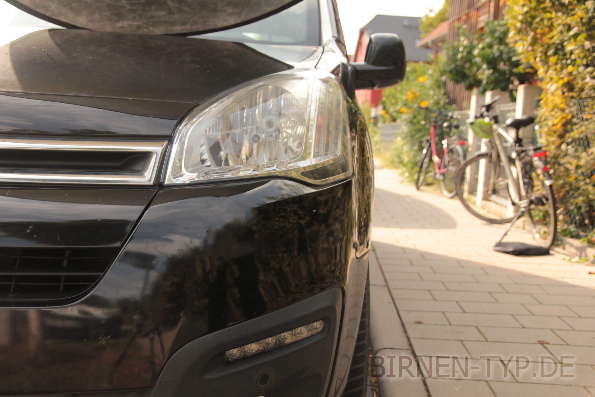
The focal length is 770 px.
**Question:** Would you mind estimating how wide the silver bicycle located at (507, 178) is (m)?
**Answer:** roughly 0.57 meters

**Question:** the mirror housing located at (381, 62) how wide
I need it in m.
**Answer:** roughly 0.21 meters

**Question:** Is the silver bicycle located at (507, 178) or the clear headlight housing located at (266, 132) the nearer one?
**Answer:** the clear headlight housing

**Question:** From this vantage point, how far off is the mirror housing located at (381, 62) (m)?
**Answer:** roughly 2.62 meters

